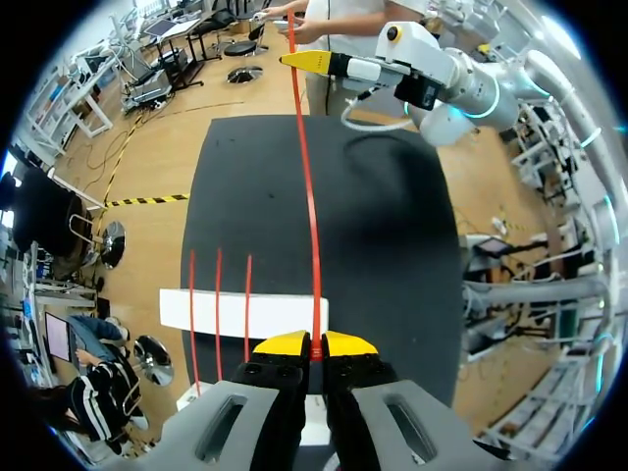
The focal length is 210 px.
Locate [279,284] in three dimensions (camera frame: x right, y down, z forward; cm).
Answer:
(-7.8, 8.2, 40.1)

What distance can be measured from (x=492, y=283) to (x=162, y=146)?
2.759m

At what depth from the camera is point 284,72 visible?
1579 millimetres

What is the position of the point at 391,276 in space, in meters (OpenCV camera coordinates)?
(0.159, 0.074, 0.435)

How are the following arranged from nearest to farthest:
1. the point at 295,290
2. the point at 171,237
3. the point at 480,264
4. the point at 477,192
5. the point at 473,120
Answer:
the point at 473,120 < the point at 295,290 < the point at 480,264 < the point at 171,237 < the point at 477,192

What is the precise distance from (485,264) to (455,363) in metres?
0.915

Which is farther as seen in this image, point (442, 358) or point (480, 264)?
point (480, 264)

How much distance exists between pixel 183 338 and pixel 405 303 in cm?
49.8

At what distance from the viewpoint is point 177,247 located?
3.645 ft

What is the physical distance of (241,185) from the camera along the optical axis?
433 millimetres

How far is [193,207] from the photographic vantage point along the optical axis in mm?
408

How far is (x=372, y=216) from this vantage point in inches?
18.07

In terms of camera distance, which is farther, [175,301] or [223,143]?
[223,143]

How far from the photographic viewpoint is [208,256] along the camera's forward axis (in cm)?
39.2

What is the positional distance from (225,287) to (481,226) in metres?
1.981

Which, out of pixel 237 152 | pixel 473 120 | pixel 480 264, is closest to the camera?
pixel 473 120

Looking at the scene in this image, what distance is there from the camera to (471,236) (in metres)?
1.022

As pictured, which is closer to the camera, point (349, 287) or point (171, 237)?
point (349, 287)

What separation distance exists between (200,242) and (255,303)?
21.4cm

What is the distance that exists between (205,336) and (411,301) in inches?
18.08

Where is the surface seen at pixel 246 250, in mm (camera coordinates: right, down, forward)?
(-146, 17, 406)

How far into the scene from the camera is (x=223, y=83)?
1.456m

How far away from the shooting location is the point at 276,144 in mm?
467
